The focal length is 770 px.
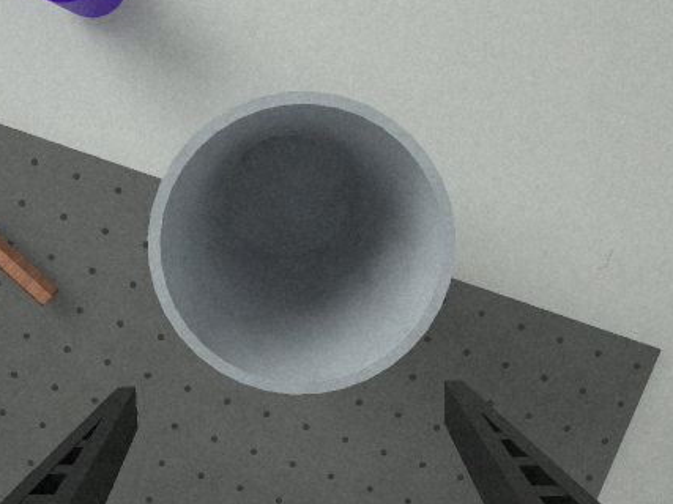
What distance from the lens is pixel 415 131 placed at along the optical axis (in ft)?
0.982

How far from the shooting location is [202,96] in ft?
0.948

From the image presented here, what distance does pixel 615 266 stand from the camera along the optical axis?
31.7 cm

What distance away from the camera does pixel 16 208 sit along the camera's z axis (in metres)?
0.289

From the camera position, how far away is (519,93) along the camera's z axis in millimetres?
300

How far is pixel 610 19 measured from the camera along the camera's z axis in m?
0.298

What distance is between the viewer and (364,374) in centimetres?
19.6

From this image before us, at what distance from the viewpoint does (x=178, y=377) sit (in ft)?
1.008

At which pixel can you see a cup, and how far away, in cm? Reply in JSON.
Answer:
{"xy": [301, 243], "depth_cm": 29.8}
